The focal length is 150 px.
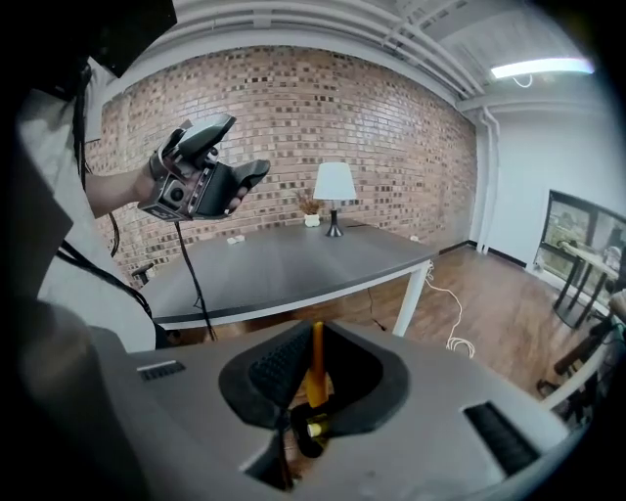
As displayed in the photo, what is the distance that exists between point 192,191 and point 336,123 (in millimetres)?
1307

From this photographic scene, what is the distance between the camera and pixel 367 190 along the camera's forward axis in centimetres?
126.9

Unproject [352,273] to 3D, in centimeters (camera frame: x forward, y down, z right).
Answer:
(42.7, 7.7, 11.8)

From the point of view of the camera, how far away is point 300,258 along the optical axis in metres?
0.550

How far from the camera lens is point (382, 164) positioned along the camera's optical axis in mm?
1219

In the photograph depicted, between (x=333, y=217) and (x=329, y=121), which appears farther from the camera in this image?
(x=329, y=121)

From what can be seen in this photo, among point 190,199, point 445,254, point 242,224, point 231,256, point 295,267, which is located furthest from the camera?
point 445,254

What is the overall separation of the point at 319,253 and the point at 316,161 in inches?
34.30

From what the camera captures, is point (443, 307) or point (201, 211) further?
point (443, 307)

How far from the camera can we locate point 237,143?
0.885 meters

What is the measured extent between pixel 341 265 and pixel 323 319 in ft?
2.828

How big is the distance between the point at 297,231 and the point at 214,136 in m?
0.810

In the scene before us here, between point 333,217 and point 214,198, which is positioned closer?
point 214,198

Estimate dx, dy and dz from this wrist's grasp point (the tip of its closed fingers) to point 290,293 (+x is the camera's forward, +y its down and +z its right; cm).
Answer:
(25.6, 6.2, -4.9)

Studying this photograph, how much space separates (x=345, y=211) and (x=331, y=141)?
61.4cm

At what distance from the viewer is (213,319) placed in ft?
1.047

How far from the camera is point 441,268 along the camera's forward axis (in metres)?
1.602

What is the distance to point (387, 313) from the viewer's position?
112.0cm

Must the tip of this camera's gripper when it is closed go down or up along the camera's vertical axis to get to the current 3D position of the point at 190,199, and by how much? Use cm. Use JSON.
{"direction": "up", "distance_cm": 12.5}

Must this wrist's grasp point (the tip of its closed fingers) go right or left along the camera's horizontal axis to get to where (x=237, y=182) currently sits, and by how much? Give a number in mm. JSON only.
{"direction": "left", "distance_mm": 108}

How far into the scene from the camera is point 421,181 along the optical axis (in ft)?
4.562

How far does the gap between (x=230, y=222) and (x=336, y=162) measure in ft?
2.989

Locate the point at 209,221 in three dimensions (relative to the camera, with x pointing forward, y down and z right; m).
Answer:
(1.025, -0.207, -0.820)

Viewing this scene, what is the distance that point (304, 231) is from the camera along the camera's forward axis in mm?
911

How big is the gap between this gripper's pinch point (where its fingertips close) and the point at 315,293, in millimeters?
272

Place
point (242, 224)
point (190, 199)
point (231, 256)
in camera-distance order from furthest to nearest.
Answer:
point (242, 224) → point (231, 256) → point (190, 199)

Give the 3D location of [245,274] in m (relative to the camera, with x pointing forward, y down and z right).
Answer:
(0.462, 0.089, -0.226)
